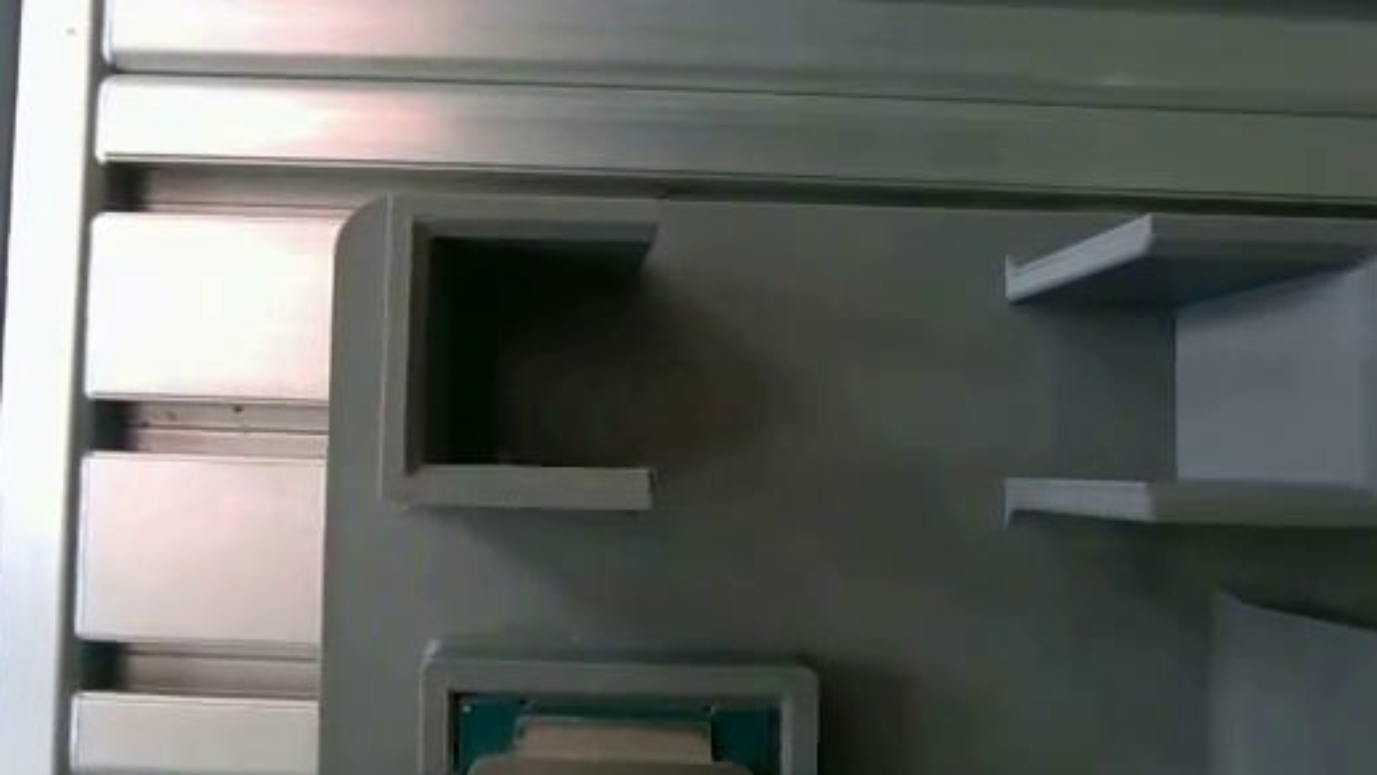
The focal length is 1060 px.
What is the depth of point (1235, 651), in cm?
16.2
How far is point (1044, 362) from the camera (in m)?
0.166
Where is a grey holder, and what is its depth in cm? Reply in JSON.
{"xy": [1274, 309], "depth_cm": 14.5}
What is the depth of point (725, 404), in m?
0.166
